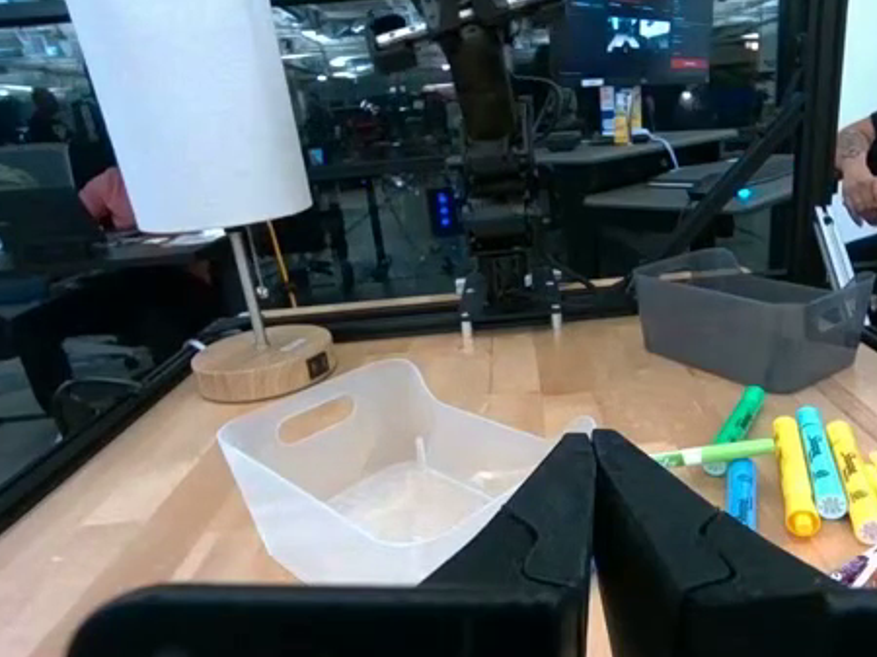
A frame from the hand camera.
offset from gripper axis to the yellow marker at 796,482:
153 mm to the right / 156 mm down
fingertips to the yellow marker at 796,482 along approach axis:
247 mm
